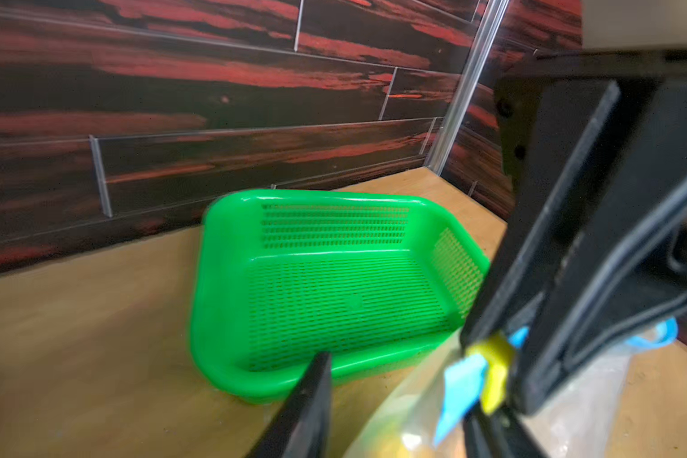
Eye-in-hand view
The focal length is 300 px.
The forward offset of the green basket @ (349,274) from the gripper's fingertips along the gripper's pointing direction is 30.3 centimetres.
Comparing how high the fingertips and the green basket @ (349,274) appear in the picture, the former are lower.
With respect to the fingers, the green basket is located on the left.
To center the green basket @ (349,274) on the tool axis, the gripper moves 6.1 centimetres left and 22.9 centimetres down.
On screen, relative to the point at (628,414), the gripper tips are higher.
